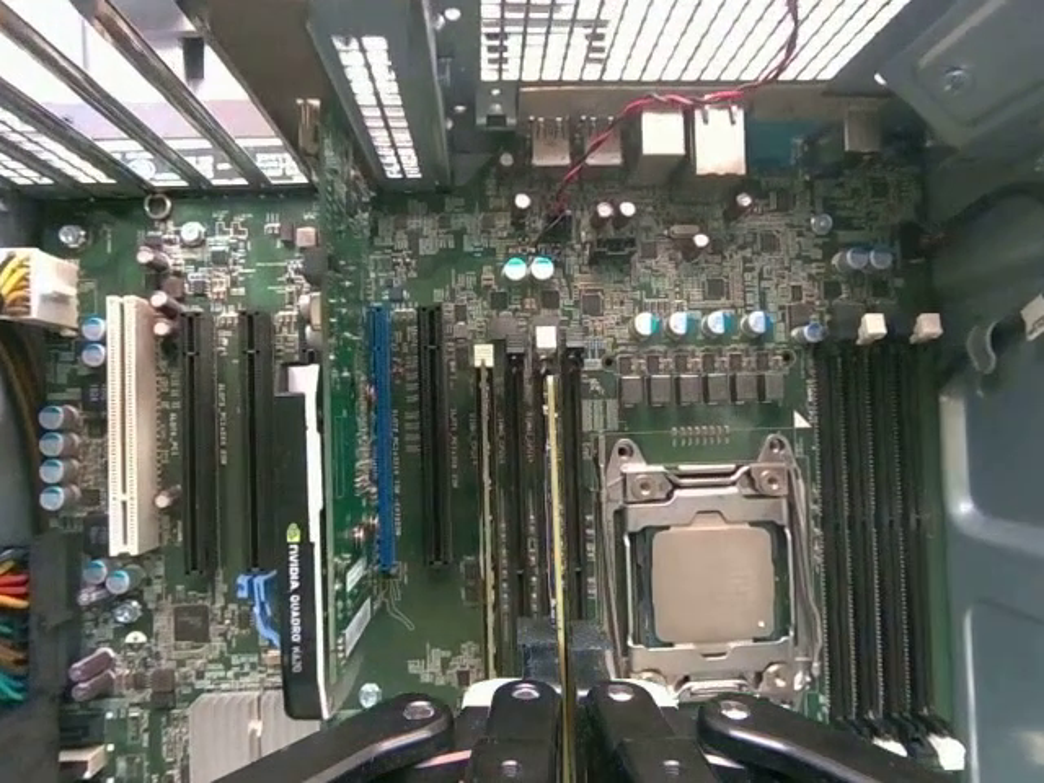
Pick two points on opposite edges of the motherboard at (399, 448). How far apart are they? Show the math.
Real size: about 30.5 cm
Endpoints: (78, 470), (929, 413)
Size in the image = sqrt((929 - 78)^2 + (470 - 413)^2) = 853 px
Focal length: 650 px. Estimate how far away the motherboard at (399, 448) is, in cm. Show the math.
Depth = focal length * real size / size in the image = 650 * 30.5 / 853 = 23.2 cm
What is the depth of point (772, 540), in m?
0.23
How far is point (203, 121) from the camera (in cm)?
17.6
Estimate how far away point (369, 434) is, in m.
0.21
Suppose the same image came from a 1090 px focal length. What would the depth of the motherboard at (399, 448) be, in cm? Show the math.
Depth = focal length * real size / size in the image = 1090 * 30.5 / 853 = 39.0 cm
